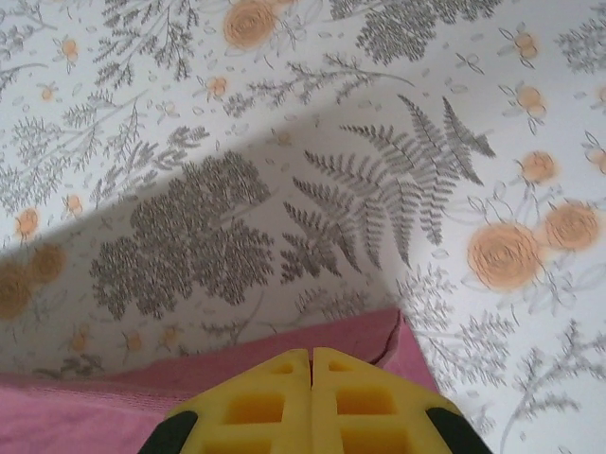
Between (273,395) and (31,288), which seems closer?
(273,395)

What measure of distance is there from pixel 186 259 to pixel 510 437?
0.231m

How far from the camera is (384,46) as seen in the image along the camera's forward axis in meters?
0.247

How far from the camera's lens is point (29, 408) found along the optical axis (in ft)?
0.805

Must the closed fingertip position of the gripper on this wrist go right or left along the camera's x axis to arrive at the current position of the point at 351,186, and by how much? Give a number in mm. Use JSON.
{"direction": "right", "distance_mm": 29}

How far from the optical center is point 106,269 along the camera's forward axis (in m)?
0.275

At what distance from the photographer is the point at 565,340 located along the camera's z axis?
20.9 cm

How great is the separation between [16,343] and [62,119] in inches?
7.11

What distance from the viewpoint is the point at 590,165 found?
0.215m

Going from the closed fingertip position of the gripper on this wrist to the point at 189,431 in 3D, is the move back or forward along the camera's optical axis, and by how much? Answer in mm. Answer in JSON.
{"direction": "back", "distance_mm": 35}

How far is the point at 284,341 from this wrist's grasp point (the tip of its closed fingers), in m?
0.148

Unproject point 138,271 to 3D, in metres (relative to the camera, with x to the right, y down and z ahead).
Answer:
(-0.122, 0.033, 0.269)

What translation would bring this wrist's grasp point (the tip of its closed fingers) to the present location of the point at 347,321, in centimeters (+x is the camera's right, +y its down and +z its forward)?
(2.5, 2.4, 13.9)

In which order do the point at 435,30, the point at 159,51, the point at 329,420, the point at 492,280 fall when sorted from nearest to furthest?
the point at 329,420 < the point at 492,280 < the point at 435,30 < the point at 159,51

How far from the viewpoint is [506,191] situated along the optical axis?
22.3 centimetres

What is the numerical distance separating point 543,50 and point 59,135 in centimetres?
35.5

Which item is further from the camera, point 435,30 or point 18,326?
point 18,326

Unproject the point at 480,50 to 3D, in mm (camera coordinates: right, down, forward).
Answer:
(112, -113, 234)

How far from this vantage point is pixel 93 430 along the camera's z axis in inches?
9.55

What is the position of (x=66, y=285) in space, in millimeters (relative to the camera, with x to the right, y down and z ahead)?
(-183, 45, 280)

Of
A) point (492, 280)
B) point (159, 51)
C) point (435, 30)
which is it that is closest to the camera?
point (492, 280)

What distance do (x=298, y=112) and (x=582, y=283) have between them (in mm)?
204

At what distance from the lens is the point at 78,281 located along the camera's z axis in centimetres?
27.9

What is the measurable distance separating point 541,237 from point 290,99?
18.2 centimetres

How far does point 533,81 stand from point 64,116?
0.343 meters

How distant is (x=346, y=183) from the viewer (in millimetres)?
244
